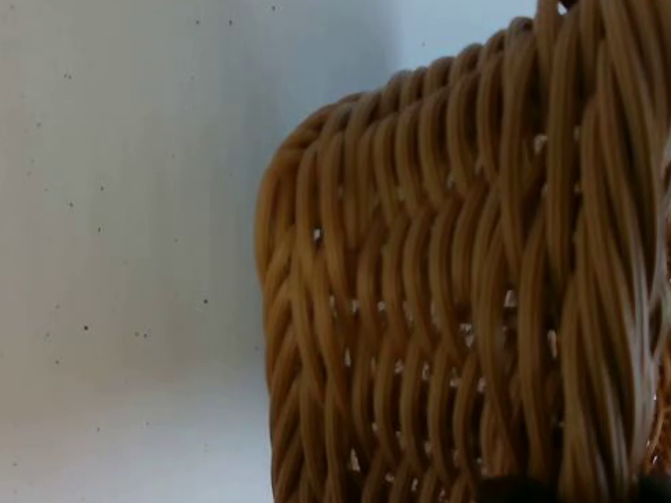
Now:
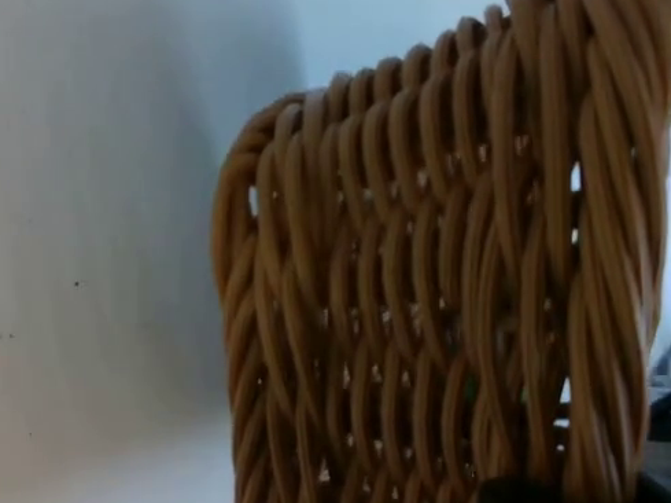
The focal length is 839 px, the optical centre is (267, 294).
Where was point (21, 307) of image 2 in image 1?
[149, 305]
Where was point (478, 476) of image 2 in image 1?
moved
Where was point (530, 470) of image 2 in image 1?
on the gripper
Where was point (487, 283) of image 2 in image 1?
moved
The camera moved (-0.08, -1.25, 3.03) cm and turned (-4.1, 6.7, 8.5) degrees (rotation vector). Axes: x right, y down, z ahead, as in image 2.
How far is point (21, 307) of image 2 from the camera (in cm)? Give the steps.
Match in image 1: (149, 305)
Lens distortion: small
Without the rotation = (149, 305) rotated by (4.1, -6.7, -8.5) degrees = (45, 270)
Disparity in y = 270 - 307 = -37 px
Pixels from centre = 270 - 294 = -24 px
Depth = (focal length * move down - pixels from centre * move ahead) / disparity = (839 * (-1.25) - (-24) * 3.03) / (-37) = (-1048.75 - (-72.72)) / (-37) = -976.03 / (-37) = 26.4 cm
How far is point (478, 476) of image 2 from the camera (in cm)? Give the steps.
Match in image 1: it moved, so can't triangulate
Depth: about 13.6 cm
